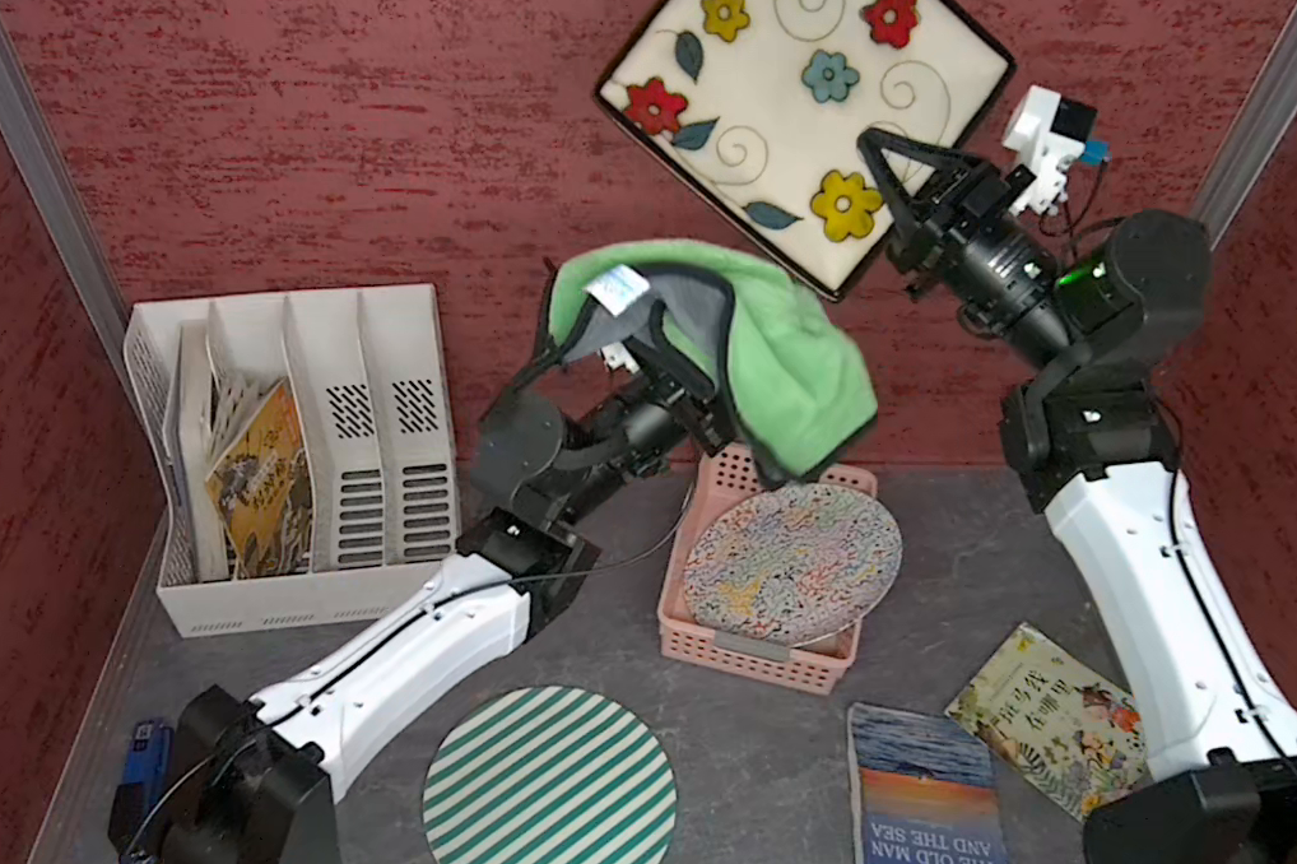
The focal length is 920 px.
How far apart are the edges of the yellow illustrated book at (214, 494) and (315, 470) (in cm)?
14.4
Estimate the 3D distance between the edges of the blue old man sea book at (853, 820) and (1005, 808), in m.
0.16
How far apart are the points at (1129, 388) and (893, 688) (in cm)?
50.8
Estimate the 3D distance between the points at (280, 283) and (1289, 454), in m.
1.06
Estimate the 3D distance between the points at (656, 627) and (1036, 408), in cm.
50.3
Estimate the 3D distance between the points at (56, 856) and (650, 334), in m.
0.81
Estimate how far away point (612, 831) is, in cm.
91.2
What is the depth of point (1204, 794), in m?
0.45
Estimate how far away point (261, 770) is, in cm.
52.7
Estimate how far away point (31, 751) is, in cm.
95.1
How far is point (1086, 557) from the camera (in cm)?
55.4
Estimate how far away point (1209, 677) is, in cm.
48.5
